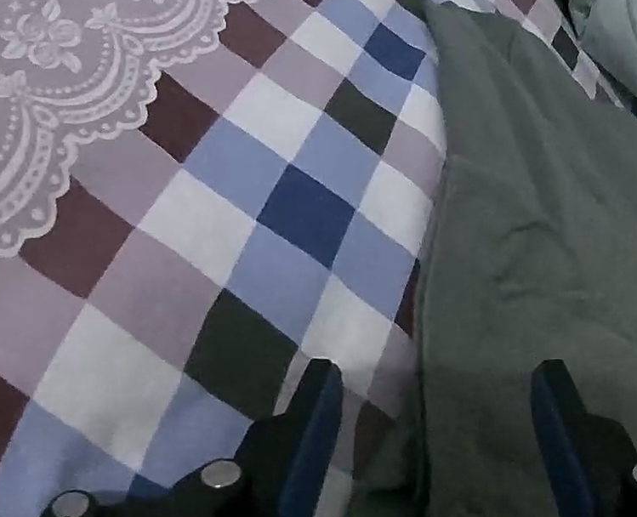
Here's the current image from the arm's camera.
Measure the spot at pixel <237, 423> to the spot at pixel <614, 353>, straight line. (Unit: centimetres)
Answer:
about 14.0 cm
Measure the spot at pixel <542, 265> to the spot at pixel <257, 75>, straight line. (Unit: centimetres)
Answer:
about 12.1 cm
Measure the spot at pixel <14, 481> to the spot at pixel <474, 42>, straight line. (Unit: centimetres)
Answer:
about 23.6 cm
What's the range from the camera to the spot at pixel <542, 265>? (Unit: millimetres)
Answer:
about 179 mm
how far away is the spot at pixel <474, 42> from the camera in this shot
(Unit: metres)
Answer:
about 0.219 m
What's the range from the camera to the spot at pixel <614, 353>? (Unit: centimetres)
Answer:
about 16.9 cm
